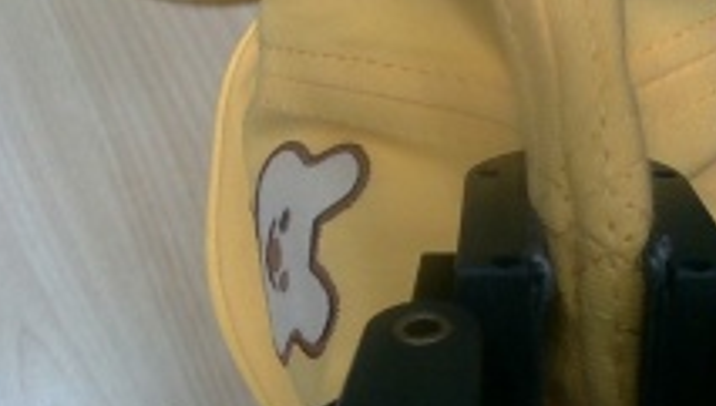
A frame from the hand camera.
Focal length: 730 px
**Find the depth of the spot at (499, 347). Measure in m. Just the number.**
0.078

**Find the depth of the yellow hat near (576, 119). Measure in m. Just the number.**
0.082

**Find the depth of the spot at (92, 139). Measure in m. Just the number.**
0.322

